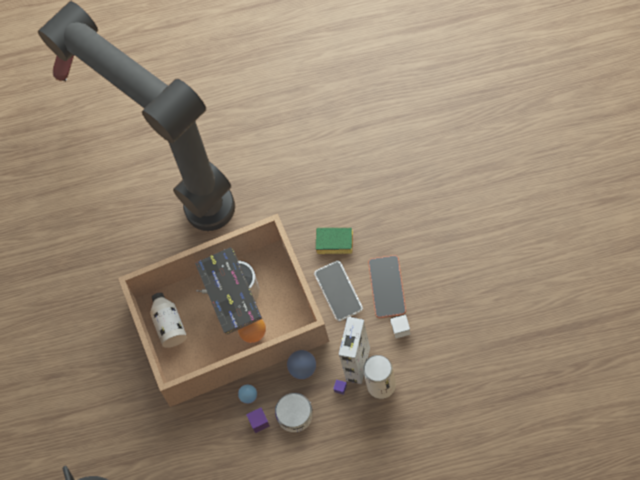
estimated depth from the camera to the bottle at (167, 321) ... 12.6 feet.
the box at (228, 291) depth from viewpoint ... 12.4 feet.
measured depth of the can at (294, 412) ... 12.3 feet.
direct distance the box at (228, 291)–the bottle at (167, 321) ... 0.6 feet.
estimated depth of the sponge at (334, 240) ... 12.8 feet.
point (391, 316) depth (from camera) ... 12.6 feet.
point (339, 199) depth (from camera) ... 13.1 feet.
